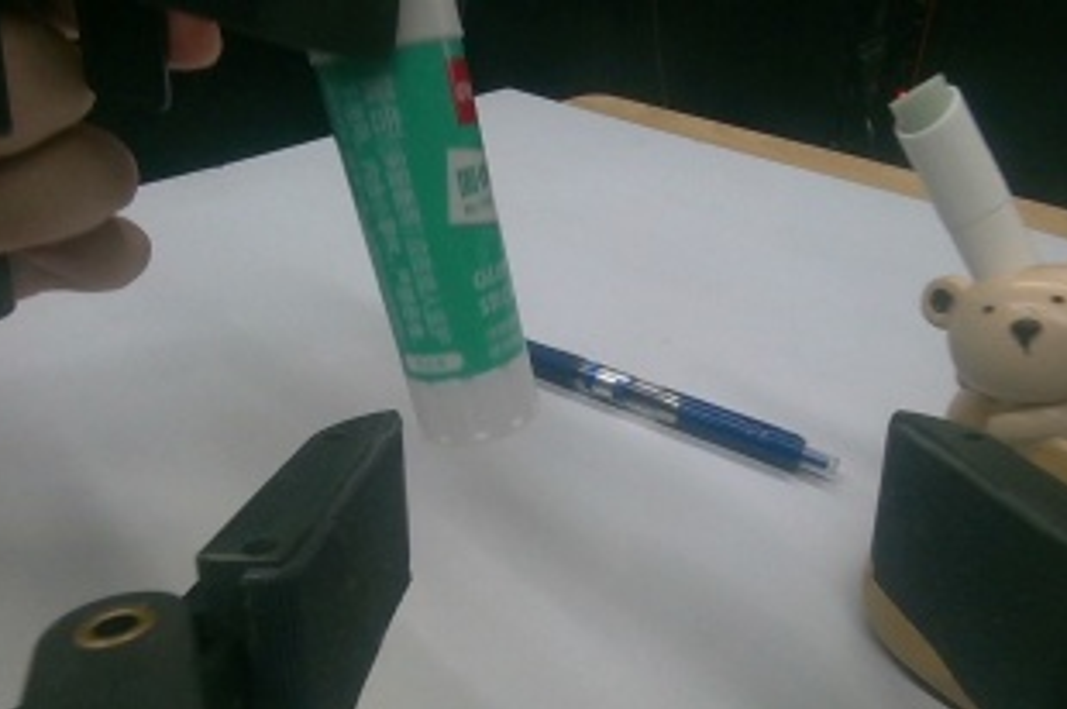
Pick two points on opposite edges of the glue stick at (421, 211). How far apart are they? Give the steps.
Physical span ≈ 6.6 cm
Opposite edges: (390, 56), (467, 434)
Span in pixels = √((467 - 390)² + (434 - 56)²) = 386 px
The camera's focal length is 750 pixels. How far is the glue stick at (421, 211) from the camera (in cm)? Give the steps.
Depth = focal length · physical span / span in pixels = 750 · 6.6 / 386 = 12.8 cm
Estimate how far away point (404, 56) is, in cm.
11.3
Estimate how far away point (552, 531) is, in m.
0.223
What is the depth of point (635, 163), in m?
0.477
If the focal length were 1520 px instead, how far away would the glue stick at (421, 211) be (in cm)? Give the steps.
Depth = focal length · physical span / span in pixels = 1520 · 6.6 / 386 = 26.0 cm
